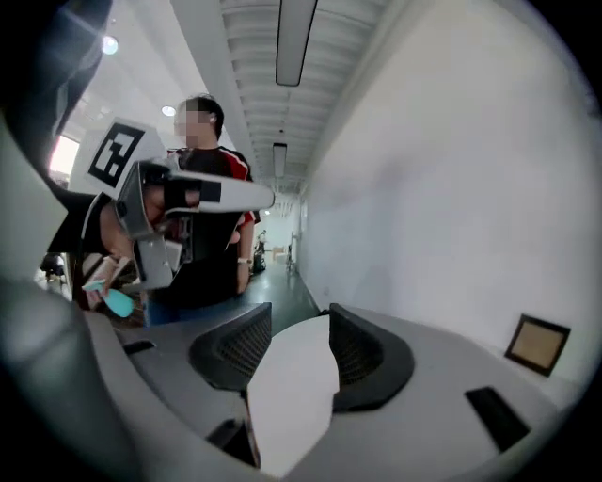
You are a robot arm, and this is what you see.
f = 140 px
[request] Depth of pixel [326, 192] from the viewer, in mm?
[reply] Roughly 1691 millimetres from the viewpoint.
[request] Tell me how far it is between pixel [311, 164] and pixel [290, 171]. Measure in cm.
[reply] About 83.3 centimetres apart.
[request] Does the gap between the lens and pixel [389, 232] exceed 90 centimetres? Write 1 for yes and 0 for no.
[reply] 0
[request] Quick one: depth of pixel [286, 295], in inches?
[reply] 96.1 inches from the camera.
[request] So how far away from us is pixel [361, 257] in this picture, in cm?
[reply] Roughly 91.7 centimetres.
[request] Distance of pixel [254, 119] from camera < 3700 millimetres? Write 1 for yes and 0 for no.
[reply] 1
